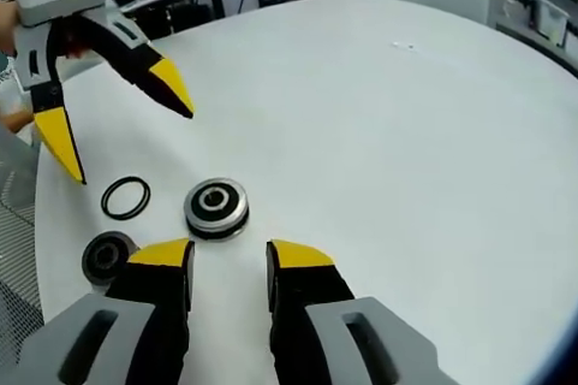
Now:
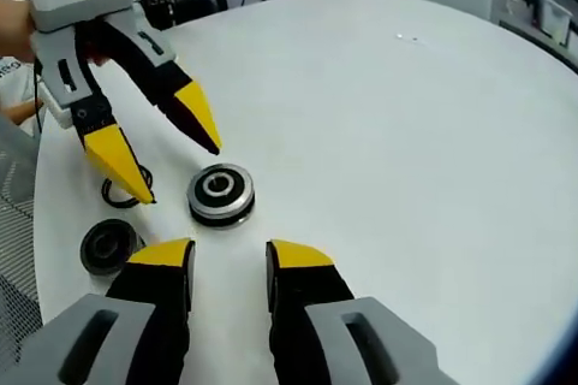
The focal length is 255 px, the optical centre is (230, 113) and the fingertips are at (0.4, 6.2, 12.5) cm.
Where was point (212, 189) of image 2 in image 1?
[207, 203]
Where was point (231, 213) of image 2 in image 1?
[226, 226]
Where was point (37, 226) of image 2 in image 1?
[38, 232]
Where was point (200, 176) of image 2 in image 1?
[195, 190]
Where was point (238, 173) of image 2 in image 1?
[232, 187]
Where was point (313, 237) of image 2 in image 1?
[312, 237]
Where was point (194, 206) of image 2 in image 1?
[190, 220]
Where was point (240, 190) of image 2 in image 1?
[235, 204]
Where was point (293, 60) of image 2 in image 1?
[289, 70]
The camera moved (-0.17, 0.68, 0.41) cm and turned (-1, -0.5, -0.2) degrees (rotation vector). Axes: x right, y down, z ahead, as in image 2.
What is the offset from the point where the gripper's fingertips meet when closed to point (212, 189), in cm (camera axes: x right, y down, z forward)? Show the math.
Same point in image 1: (207, 203)
Lens distortion: small
Without the rotation = (207, 203) rotated by (1, 0.5, 0.2) degrees = (209, 198)
Disparity in y = 198 − 189 = 9 px, too small to triangulate
Estimated depth ≈ 15.1 cm
Right of the camera = (x − centre x) × depth / focal length = (212 − 230) × 15.1 / 255 = -1.1 cm
Down from the camera = (y − centre y) × depth / focal length = (189 − 113) × 15.1 / 255 = 4.5 cm
From the fingertips = (right, down, depth) − fingertips = (-1.1, 4.5, 15.1) − (0.4, 6.2, 12.5) = (-1.5, -1.7, 2.6) cm
Between the fingers? no
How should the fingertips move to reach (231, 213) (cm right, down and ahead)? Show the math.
Same point in image 1: (226, 226)
Lens distortion: small
Without the rotation = (226, 226) rotated by (1, 0.5, 0.2) degrees = (228, 221)
Disparity in y = 221 − 213 = 8 px, too small to triangulate
Estimated depth ≈ 13.8 cm
Right of the camera ≈ 0.1 cm
Down from the camera ≈ 5.7 cm
From the fingertips = (right, down, depth) − fingertips = (0.1, 5.7, 13.8) − (0.4, 6.2, 12.5) = (-0.3, -0.5, 1.3) cm
Between the fingers? maybe
